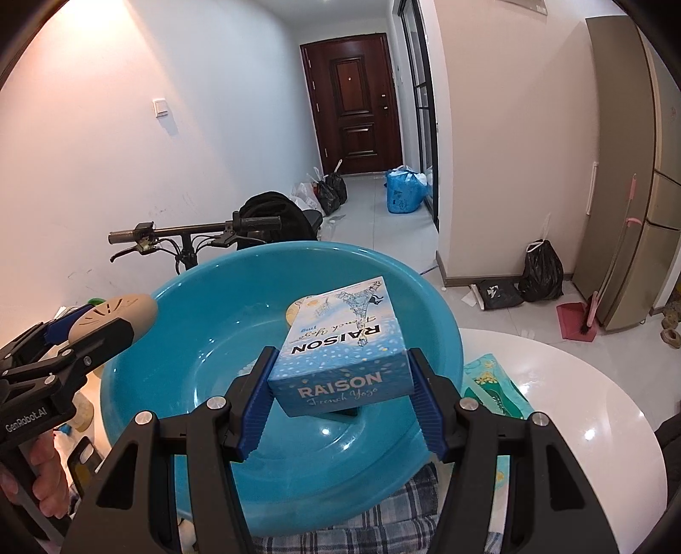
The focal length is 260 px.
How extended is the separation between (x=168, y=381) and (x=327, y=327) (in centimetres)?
24.1

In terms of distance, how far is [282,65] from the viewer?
2028mm

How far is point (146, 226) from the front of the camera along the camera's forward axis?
0.514 metres

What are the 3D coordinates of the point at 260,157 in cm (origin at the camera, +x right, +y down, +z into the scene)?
(-61.3, -98.6, 179.1)

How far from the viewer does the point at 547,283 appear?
1.095 m

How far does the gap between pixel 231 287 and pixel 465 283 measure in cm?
139.1

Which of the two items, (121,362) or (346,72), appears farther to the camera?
(346,72)

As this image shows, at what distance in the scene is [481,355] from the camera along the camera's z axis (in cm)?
27.2

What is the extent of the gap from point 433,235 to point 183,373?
2010mm

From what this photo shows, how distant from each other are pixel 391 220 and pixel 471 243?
3.631ft

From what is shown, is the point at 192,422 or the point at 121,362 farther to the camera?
the point at 121,362

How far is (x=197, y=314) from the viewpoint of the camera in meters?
0.306

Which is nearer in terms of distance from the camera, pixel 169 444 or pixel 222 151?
pixel 169 444

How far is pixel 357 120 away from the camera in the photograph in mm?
3154

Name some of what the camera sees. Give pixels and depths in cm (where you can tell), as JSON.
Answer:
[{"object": "white table", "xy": [566, 383]}, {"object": "blue box", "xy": [344, 345], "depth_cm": 10.2}, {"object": "green packet", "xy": [493, 388], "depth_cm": 19.0}]

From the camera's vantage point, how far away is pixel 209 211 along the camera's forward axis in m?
1.254

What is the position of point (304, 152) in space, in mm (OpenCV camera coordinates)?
(-419, -1558, 2805)

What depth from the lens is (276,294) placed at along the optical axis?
358 millimetres
